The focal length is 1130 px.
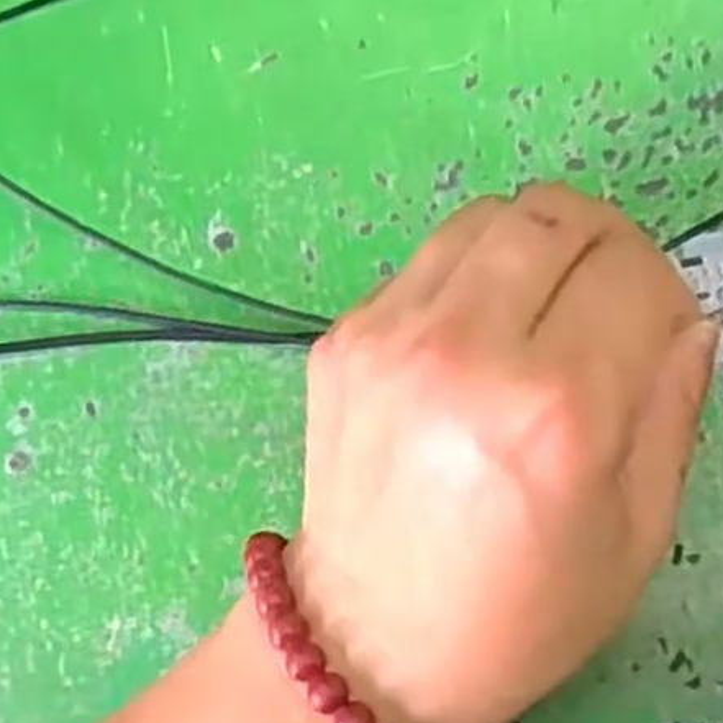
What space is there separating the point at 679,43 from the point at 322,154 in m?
0.09

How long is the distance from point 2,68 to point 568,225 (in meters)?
0.15

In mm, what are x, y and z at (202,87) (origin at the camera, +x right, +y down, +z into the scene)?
(-39, -68, 276)

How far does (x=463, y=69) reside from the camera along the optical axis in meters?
0.27

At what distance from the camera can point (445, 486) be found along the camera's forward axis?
21.3 centimetres

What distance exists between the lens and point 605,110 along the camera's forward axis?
0.27m

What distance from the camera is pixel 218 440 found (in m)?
0.28

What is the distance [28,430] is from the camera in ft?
0.93

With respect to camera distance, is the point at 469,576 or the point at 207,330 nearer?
the point at 469,576

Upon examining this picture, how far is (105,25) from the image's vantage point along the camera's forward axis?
0.28 meters

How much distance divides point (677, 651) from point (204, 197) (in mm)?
156

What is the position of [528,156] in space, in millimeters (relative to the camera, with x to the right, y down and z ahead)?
(39, -48, 268)

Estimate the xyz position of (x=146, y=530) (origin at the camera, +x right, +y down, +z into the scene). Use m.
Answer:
(-0.054, 0.042, 0.283)

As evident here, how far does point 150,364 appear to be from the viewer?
0.28 m

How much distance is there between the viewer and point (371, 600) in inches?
8.89

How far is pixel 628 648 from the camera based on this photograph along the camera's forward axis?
27.3 cm

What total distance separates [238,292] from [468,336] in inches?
3.29

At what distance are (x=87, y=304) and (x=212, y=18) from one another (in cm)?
7.7

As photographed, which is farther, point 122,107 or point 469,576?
point 122,107

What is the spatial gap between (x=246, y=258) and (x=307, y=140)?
0.106 ft

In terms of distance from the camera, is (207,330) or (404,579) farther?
(207,330)
